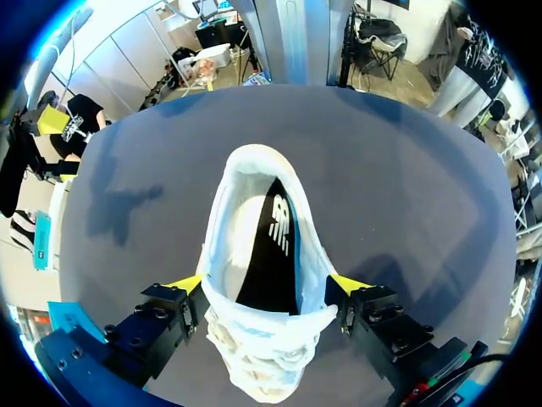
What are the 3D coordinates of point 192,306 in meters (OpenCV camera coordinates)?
(-0.038, 0.049, 0.074)

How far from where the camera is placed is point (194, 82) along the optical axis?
156.4cm

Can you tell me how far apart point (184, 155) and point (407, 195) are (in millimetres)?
375

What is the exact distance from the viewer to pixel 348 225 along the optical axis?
0.700 feet

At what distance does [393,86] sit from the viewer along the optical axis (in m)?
1.219

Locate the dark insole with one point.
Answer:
(267, 247)

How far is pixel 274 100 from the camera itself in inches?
11.44

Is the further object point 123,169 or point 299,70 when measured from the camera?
point 299,70

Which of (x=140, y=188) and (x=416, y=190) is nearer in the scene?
(x=416, y=190)

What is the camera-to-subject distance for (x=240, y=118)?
289 mm

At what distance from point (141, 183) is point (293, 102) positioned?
33.1 cm

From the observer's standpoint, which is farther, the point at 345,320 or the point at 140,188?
the point at 140,188

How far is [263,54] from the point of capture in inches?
19.61

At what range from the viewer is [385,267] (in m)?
0.189

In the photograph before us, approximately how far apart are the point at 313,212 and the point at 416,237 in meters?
0.161

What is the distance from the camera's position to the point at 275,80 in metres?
0.610

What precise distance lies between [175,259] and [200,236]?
2.23 inches

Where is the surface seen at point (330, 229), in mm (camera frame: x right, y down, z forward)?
(77, 27, 216)
